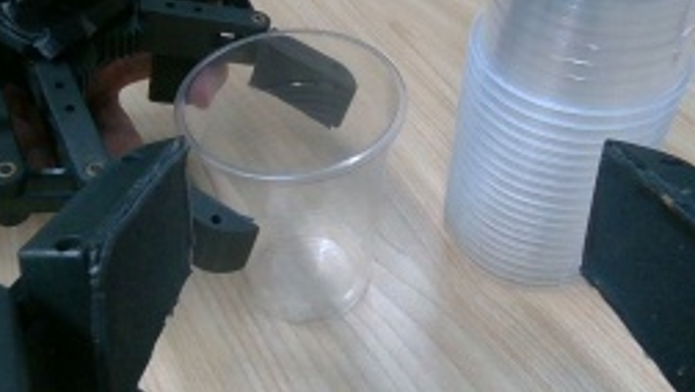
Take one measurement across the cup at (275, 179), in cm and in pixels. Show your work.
Real size ≈ 9.6 cm
Edges: (253, 294), (305, 32)
Apparent size = √((305 - 253)² + (294 - 32)²) = 267 px
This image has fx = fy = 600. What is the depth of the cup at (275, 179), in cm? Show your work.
Distance from the camera = focal length · real size / apparent size = 600 · 9.6 / 267 = 21.6 cm
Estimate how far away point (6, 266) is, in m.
0.252
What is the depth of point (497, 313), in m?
0.229
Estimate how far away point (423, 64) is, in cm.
34.5
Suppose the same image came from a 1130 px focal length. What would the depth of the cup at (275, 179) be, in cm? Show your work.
Distance from the camera = focal length · real size / apparent size = 1130 · 9.6 / 267 = 40.6 cm
